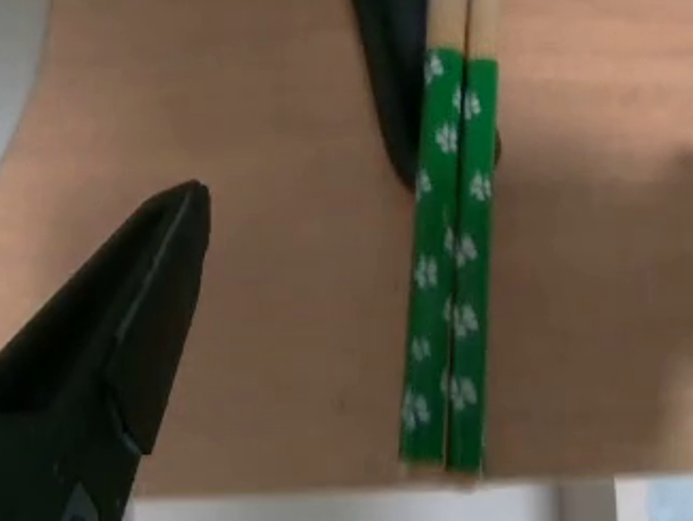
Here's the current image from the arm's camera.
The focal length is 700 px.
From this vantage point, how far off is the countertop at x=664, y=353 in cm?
13.7
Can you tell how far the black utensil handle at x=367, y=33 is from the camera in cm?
14.1
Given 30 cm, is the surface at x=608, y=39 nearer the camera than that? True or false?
True.
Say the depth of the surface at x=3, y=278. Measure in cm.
14.3
